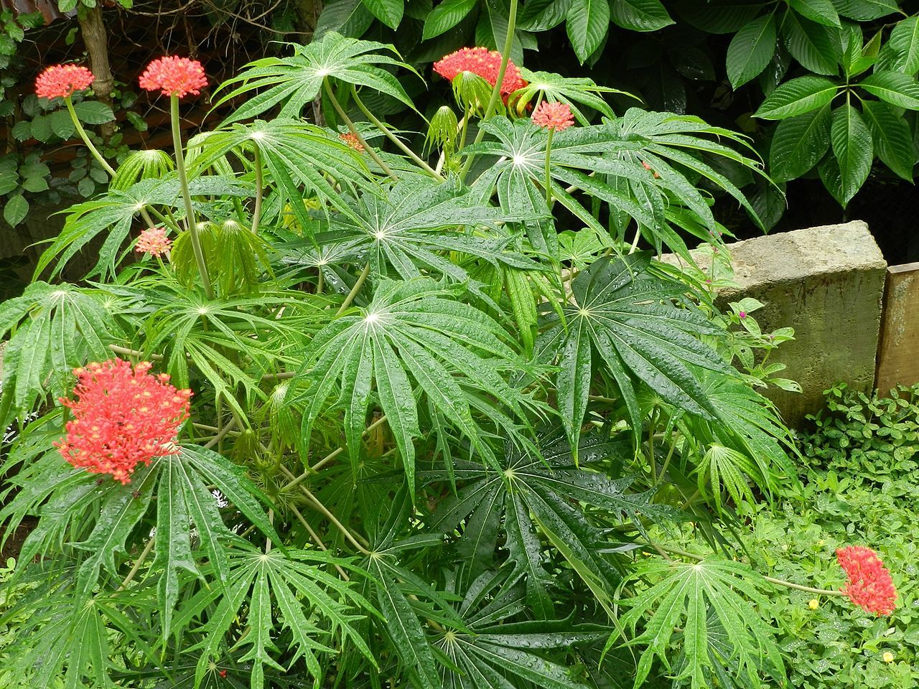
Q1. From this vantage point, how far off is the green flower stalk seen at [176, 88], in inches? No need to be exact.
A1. About 49 in.

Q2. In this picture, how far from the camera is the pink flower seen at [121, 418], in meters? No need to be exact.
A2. About 1.13 m.

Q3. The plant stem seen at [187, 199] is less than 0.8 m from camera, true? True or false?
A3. False.

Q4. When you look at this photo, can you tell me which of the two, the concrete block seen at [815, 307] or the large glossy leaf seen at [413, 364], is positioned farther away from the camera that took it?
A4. The concrete block.

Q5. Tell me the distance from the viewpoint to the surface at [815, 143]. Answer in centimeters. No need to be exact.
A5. About 260 cm.

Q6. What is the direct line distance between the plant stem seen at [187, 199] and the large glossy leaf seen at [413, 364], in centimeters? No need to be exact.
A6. About 26 cm.

